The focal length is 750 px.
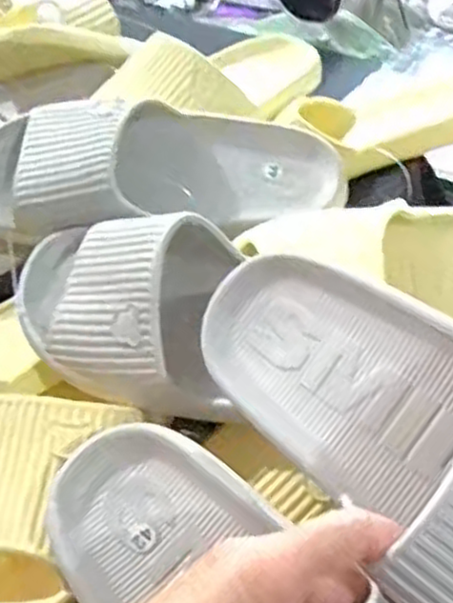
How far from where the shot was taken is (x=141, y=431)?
1.235ft

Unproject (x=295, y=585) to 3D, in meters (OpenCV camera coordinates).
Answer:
(0.023, 0.094, 0.248)

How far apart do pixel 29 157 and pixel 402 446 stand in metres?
0.33

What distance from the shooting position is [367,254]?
0.43 m

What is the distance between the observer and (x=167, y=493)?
36.5 centimetres

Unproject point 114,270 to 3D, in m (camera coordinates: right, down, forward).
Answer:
(-0.063, -0.018, 0.433)

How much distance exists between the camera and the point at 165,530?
35.8cm

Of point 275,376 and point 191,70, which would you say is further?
point 191,70

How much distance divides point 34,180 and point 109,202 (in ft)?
0.18

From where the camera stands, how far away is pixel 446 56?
94.8 centimetres

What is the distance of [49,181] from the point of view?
19.86 inches

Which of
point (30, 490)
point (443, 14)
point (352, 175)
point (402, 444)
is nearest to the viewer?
point (402, 444)

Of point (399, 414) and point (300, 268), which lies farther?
point (300, 268)

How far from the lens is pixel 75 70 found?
2.338 feet

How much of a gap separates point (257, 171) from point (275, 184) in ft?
0.05

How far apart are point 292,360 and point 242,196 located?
0.677ft

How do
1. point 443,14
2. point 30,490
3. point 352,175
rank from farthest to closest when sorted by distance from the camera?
point 443,14
point 352,175
point 30,490

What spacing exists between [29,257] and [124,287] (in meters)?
0.11

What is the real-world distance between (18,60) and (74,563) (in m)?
0.45

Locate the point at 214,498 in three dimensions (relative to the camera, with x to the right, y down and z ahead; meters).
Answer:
(-0.006, 0.094, 0.359)

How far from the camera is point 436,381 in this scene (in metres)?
0.32

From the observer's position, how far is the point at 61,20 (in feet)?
2.09

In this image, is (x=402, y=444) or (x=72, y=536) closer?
(x=402, y=444)
